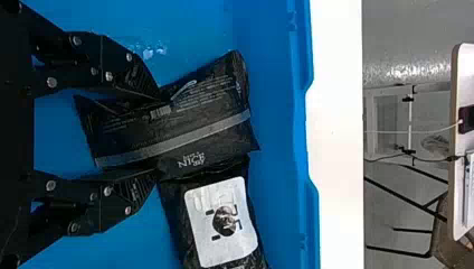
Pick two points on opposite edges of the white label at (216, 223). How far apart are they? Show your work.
Actual size ≈ 4.9 cm
Edges: (193, 229), (248, 216)
Apparent size = sqrt((248 - 193)^2 + (229 - 216)^2) = 57 px
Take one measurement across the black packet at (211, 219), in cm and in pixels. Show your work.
Actual size ≈ 7.4 cm
Edges: (170, 227), (253, 212)
Apparent size = sqrt((253 - 170)^2 + (227 - 212)^2) = 84 px
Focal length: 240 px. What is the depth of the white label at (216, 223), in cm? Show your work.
Distance = focal length * actual size / apparent size = 240 * 4.9 / 57 = 20.6 cm
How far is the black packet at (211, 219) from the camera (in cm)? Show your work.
Distance = focal length * actual size / apparent size = 240 * 7.4 / 84 = 21.1 cm
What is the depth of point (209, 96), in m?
0.190
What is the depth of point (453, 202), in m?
0.722
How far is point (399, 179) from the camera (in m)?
1.955
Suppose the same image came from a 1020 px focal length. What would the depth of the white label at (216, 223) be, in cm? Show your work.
Distance = focal length * actual size / apparent size = 1020 * 4.9 / 57 = 87.7 cm
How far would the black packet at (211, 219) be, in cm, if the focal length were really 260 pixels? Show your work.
Distance = focal length * actual size / apparent size = 260 * 7.4 / 84 = 22.9 cm
